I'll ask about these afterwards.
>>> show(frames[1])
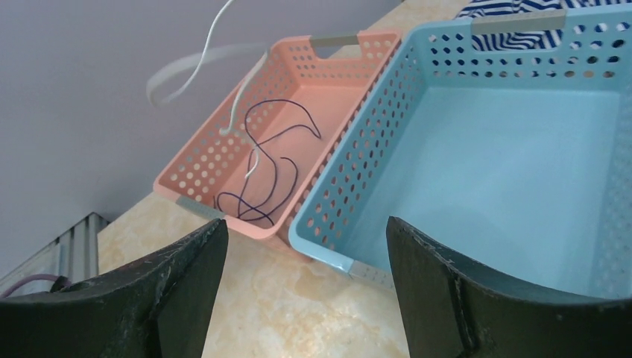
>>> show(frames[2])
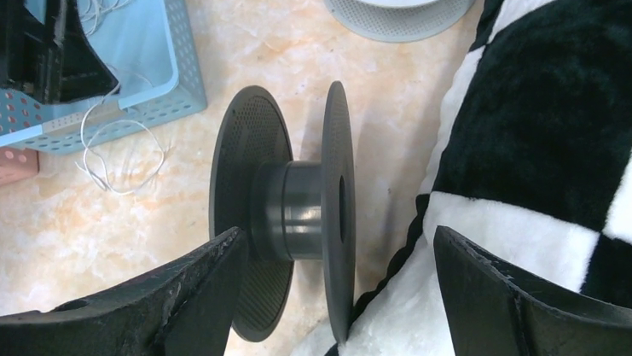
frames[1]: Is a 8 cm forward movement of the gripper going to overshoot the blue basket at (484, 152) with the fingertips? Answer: no
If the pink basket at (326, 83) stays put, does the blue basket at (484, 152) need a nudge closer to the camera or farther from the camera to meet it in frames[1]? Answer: farther
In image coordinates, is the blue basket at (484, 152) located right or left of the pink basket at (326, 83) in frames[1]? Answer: right
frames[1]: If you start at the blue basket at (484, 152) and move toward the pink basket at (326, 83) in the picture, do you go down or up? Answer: up
